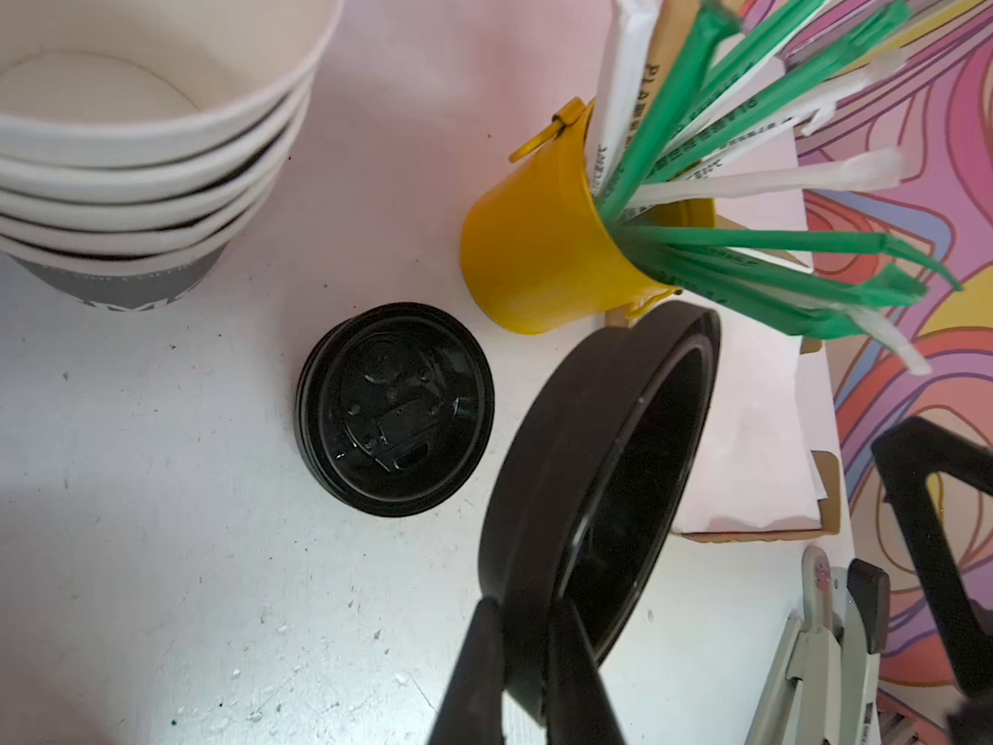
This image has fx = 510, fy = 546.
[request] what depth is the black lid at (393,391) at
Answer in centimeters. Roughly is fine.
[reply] 24 cm
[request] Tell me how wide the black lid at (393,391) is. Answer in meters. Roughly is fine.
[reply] 0.09 m
